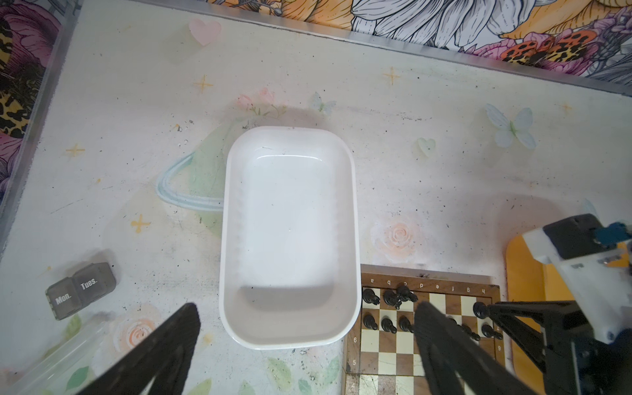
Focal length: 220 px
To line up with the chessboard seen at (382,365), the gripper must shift right.
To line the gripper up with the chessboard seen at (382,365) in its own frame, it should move 4.1 inches to the right and 9.7 inches down.
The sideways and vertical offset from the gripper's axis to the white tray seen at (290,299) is 0.9 inches to the left and 7.1 inches down.
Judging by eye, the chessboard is 11.8 inches from the camera.
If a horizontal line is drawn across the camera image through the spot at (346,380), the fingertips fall above it.
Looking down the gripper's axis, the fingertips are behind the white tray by 6.1 inches.
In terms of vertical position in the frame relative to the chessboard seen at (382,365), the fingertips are further up.
